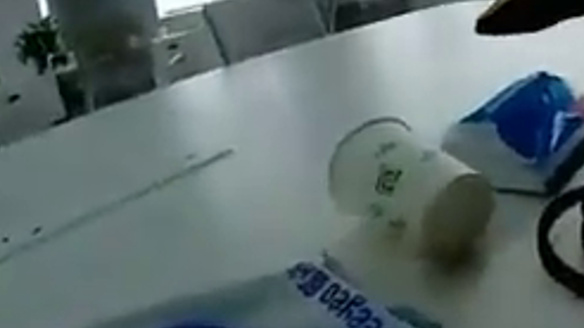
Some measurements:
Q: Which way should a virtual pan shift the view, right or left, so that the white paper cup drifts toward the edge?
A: Left
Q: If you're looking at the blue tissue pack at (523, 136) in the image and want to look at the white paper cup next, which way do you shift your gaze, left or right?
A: Left
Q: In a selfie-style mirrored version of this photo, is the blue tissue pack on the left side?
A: Yes
